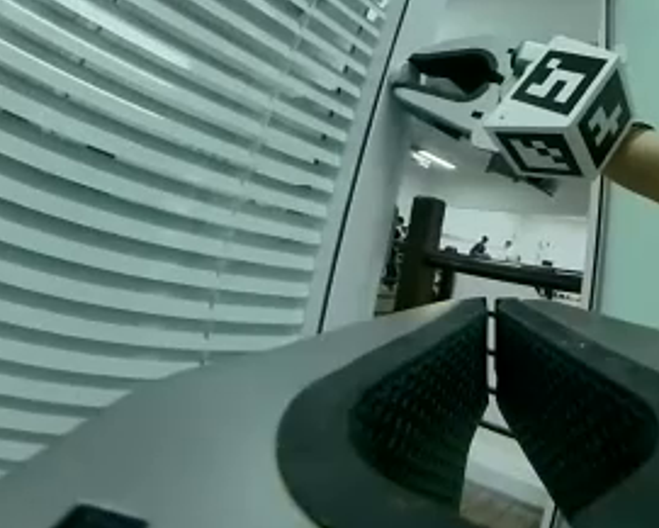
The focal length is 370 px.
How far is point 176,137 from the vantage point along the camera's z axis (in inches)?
10.44

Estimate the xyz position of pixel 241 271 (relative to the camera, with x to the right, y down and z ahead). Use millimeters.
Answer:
(-67, 7, 313)

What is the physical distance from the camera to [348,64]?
1.000 ft

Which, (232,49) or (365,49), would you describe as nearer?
(232,49)

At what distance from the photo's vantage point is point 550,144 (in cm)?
18.8

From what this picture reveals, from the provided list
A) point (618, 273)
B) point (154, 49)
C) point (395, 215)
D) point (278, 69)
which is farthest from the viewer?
point (618, 273)

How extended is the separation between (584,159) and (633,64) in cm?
103.1

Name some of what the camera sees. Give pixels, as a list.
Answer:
- blinds [30, 135]

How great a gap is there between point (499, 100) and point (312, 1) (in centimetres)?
18.7

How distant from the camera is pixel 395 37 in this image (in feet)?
0.99

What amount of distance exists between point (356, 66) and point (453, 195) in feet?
11.95

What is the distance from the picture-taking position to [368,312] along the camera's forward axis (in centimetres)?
34.8

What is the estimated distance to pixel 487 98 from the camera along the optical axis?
0.25 meters

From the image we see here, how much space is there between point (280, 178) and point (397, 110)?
12.1cm

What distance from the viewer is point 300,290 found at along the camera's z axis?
334 millimetres

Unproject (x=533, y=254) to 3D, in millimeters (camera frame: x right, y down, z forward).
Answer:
(1709, 6, 2910)

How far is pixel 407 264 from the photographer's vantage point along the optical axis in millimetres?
2062
